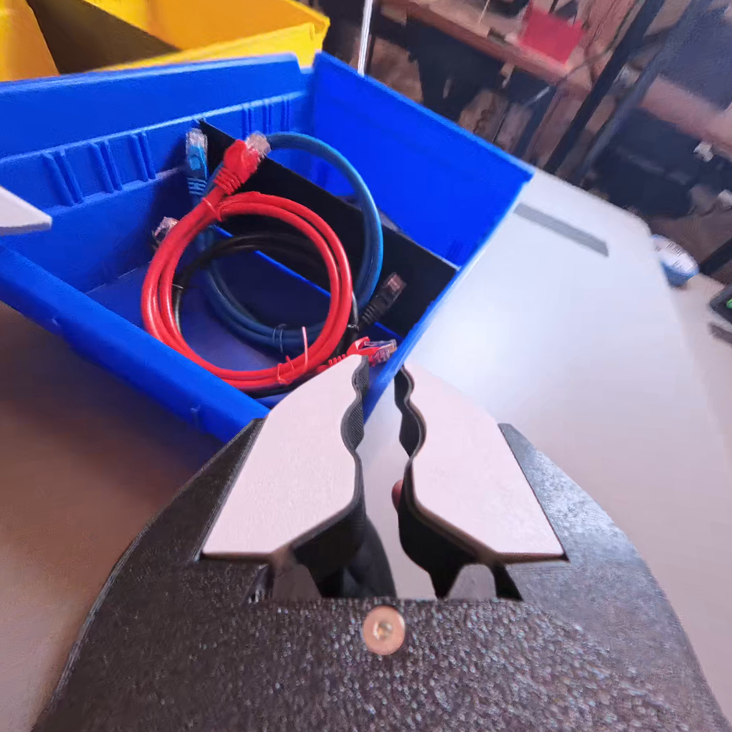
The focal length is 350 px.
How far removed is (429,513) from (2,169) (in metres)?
0.234

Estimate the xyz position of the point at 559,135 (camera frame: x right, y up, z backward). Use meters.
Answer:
(0.983, 1.143, -1.781)

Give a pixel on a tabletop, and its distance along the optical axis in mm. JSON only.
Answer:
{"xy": [555, 327], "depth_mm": 351}

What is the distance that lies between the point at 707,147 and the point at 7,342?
7.611 feet

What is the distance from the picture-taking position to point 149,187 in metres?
0.236

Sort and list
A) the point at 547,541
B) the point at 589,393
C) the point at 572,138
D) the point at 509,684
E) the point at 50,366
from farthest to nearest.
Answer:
1. the point at 572,138
2. the point at 589,393
3. the point at 50,366
4. the point at 547,541
5. the point at 509,684

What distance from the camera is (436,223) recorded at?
13.18 inches

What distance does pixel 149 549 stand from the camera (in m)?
0.065

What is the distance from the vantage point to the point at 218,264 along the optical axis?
0.245m

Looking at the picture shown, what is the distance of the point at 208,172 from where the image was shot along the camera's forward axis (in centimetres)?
25.5

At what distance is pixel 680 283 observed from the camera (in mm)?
554

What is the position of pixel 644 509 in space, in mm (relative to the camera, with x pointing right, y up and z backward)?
(211, -109, -248)

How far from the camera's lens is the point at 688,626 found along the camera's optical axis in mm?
203

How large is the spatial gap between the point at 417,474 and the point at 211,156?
0.266 m

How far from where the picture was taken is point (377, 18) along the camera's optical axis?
57.37 inches

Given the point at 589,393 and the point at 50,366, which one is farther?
the point at 589,393

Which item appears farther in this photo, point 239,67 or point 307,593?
point 239,67
